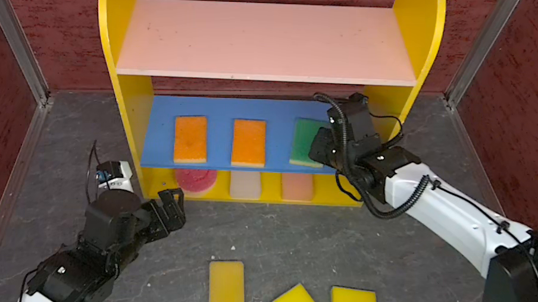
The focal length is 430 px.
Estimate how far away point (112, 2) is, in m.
0.642
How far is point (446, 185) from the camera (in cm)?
56.8
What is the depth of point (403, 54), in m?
0.745
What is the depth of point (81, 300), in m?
0.526
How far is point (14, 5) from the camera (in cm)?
105.7
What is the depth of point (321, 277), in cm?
89.8
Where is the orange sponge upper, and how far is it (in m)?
(190, 133), 0.939 m
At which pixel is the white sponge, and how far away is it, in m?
(244, 185), 0.996 m
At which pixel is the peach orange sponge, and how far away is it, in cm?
(294, 186), 100.1 cm
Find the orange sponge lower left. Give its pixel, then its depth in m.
(247, 136), 0.937 m
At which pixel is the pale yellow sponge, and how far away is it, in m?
(226, 281), 0.879 m
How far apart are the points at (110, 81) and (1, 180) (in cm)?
55.0
